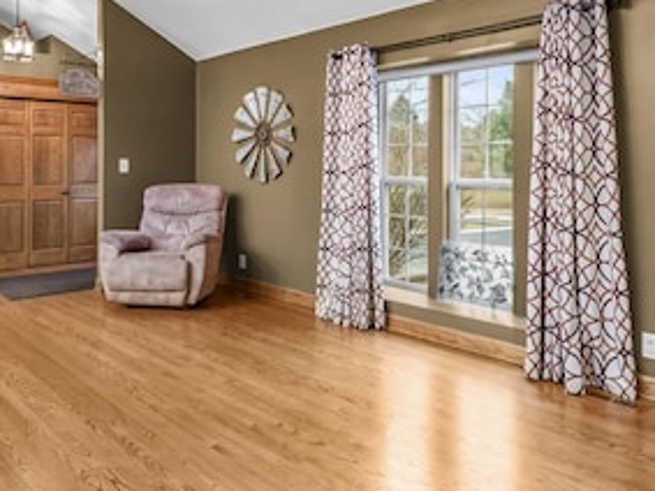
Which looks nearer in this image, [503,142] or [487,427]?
[487,427]

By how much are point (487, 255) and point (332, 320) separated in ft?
4.02

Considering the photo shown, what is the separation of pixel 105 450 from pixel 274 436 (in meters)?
0.69

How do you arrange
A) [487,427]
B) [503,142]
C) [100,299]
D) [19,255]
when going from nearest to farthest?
1. [487,427]
2. [503,142]
3. [100,299]
4. [19,255]

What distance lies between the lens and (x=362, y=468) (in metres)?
2.54

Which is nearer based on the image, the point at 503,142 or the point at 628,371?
the point at 628,371

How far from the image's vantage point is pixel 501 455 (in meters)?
2.70

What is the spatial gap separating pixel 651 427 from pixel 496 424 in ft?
2.24

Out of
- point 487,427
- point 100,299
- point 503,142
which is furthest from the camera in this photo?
point 100,299

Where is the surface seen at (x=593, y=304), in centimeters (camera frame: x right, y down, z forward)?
(134, 28, 335)

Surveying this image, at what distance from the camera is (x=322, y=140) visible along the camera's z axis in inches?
194

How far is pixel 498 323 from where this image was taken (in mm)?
3980

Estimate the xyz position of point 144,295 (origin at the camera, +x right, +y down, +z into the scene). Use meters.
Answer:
(-1.47, 0.37, 5.03)

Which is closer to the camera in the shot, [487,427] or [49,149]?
[487,427]

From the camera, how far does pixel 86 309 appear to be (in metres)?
5.03

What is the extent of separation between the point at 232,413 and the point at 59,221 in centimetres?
492

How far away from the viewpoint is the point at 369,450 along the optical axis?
2.70 m

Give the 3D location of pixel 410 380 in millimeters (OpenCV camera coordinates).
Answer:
(439, 710, 3565)

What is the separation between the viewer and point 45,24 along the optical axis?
7.60 metres

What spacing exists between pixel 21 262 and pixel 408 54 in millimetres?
4900

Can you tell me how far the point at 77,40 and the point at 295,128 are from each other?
3.77 meters

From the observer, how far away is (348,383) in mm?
3511

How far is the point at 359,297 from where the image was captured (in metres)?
4.60
